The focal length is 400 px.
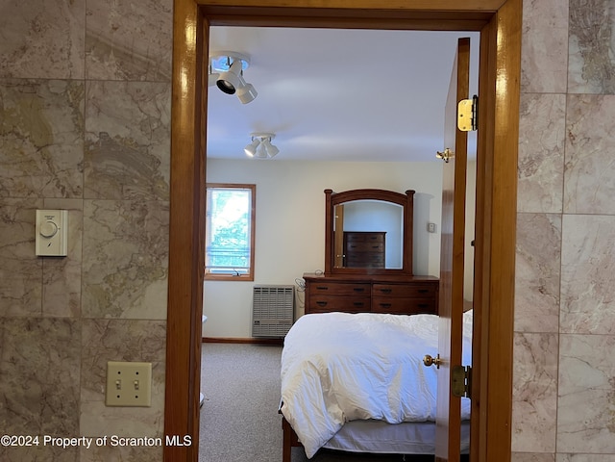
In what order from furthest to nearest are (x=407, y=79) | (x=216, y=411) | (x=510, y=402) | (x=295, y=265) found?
1. (x=295, y=265)
2. (x=216, y=411)
3. (x=407, y=79)
4. (x=510, y=402)

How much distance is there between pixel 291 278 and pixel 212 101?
281cm

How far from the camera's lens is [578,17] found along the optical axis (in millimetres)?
989

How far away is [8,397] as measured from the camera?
39.7 inches

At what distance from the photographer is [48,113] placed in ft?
3.34

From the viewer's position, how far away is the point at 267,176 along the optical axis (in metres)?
5.21

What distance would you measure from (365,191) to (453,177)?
3747 mm

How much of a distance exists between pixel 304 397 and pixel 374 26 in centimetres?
194

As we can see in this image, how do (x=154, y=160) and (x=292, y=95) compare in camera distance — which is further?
(x=292, y=95)

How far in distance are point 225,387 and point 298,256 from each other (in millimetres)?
1998

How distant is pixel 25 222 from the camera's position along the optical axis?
1013 mm

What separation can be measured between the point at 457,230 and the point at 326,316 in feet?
8.32

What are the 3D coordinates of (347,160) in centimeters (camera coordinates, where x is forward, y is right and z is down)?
(508, 51, -90)

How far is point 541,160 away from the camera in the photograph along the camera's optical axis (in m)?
0.99

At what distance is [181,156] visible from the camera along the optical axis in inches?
39.6

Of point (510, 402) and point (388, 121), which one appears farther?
point (388, 121)

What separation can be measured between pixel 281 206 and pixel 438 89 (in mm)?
2945

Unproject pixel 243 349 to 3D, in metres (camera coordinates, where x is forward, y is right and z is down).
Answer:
(4.87, -0.78, 1.45)

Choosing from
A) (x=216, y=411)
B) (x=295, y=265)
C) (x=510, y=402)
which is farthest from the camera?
(x=295, y=265)

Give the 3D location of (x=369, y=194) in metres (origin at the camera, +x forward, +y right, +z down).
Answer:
(5.04, 0.79, -0.46)

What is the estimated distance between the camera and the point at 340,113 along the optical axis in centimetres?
313

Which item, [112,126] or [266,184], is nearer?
[112,126]

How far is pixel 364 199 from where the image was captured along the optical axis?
5.07m
